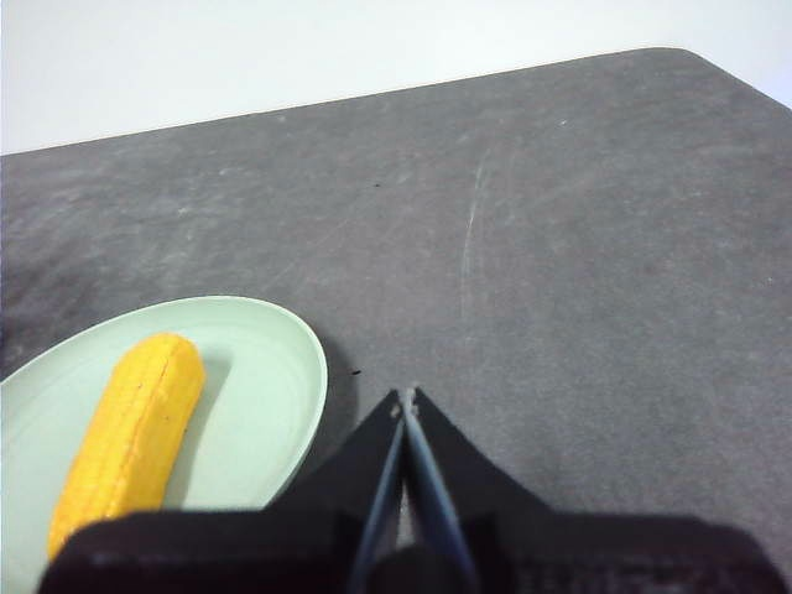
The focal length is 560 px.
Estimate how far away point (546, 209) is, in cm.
42.7
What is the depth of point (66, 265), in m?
0.477
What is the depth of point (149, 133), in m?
0.764
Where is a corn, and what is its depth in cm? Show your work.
Position in the image: (130, 433)
Opposite edges: (84, 436), (172, 469)
Size in the image = √((172 - 84)² + (469 - 436)²) = 94 px
Real size ≈ 4.1 cm
Depth = focal length · real size / size in the image = 560 · 4.1 / 94 = 24.4 cm
